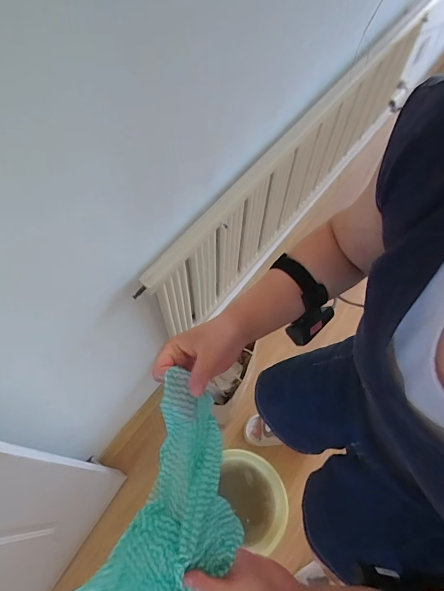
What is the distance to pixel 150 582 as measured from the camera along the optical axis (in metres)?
0.331

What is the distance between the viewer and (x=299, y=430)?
28.23 inches

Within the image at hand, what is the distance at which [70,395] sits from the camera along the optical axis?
1041mm

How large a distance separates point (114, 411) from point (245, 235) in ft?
2.375

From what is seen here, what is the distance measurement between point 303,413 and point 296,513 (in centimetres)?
78.8

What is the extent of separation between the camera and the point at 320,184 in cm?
154.2

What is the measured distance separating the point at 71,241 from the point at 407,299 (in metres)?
0.605

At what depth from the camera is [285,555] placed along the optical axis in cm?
117.0

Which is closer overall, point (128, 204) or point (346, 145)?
point (128, 204)

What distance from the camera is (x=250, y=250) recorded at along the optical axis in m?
1.301

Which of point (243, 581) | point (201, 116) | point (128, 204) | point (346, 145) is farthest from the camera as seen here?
point (346, 145)

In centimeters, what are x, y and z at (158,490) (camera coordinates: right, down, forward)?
(-6.9, 21.1, 37.9)

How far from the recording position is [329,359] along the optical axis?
66.7 centimetres

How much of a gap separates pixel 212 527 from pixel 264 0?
711 mm

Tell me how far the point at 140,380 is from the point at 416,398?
105.3cm

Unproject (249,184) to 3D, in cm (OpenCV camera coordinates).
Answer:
(6.4, -26.9, 92.7)

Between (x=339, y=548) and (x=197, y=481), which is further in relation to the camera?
(x=339, y=548)

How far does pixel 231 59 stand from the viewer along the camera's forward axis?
0.586 meters

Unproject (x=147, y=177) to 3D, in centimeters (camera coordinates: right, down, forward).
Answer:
(-13.5, -21.0, 67.0)

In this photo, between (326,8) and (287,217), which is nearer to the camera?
(326,8)

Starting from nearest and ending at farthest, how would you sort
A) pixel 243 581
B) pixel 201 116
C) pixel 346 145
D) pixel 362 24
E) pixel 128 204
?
pixel 243 581, pixel 201 116, pixel 128 204, pixel 362 24, pixel 346 145

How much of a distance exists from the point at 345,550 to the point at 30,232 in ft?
2.630

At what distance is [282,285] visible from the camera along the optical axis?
1.553ft
